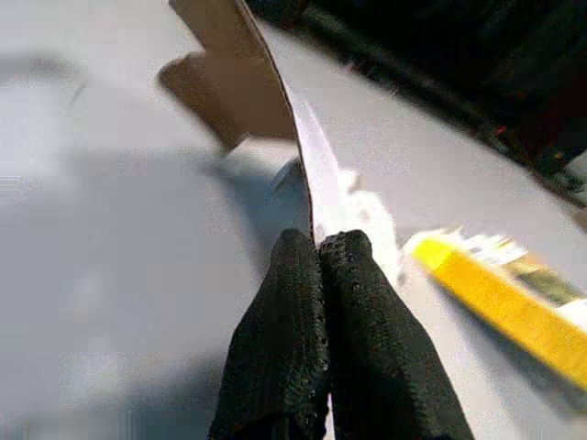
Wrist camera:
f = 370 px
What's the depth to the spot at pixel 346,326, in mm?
Roughly 67 mm
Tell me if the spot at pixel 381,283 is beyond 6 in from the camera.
No
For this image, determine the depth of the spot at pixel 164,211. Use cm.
Roughly 20.0 cm
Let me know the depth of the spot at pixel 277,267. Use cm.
Roughly 7.8 cm
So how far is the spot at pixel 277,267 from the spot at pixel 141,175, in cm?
Roughly 16.0 cm
